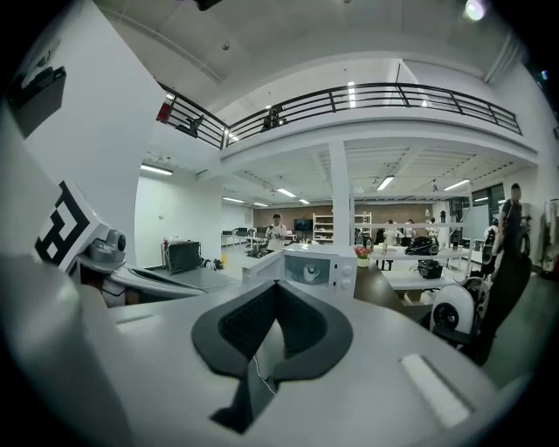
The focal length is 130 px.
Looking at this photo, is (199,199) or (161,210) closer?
(161,210)

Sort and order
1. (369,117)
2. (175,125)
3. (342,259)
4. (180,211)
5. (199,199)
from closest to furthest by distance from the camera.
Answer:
(342,259) < (369,117) < (175,125) < (180,211) < (199,199)

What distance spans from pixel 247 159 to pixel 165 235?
8.705 ft

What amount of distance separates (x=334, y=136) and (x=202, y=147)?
8.142ft

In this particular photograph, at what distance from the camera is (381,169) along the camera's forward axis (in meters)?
2.750

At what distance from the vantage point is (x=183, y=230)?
3.060m

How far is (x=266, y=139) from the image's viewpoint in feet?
6.587

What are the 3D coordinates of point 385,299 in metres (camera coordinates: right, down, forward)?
(0.563, 0.419, 0.524)

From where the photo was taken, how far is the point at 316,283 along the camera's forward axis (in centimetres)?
72.7

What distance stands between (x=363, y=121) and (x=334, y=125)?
0.415 meters

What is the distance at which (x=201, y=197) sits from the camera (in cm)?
355.4

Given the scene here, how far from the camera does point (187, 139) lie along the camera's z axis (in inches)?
78.04

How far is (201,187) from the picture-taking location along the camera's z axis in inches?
139.52

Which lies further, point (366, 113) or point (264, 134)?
point (264, 134)

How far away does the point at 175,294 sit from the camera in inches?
3.70

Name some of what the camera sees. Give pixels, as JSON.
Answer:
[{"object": "balcony railing", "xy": [366, 96]}]

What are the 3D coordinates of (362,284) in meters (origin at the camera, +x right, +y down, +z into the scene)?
(0.554, 0.424, 0.749)

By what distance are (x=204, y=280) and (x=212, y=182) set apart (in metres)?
2.991
